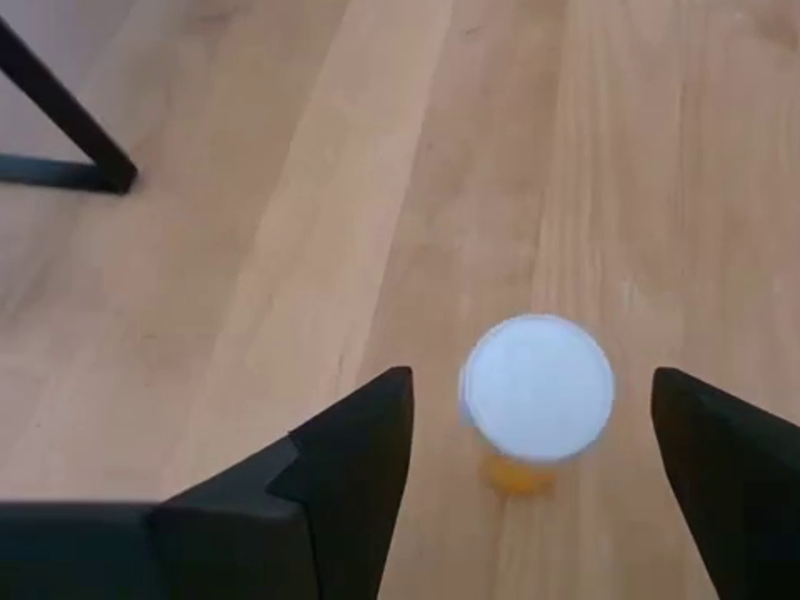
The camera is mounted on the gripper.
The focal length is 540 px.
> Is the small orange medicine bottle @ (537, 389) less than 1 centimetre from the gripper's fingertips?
no
